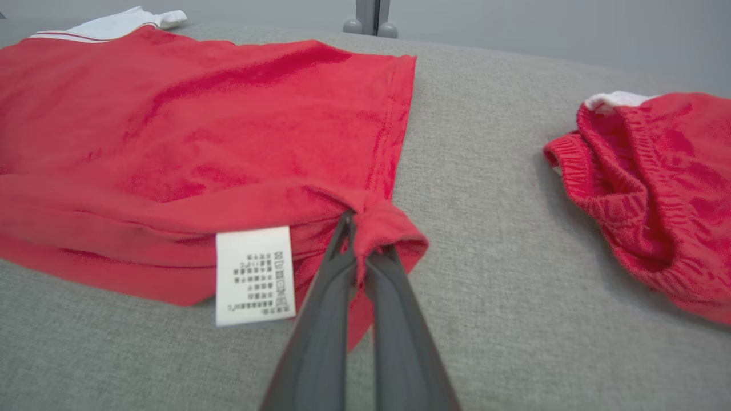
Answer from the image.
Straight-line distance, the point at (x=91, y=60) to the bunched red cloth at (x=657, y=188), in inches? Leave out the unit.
16.9

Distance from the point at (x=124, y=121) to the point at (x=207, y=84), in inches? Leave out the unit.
2.4

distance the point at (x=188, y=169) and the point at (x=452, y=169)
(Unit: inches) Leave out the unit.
6.4

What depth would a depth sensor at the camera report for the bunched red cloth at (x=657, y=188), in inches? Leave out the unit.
5.5

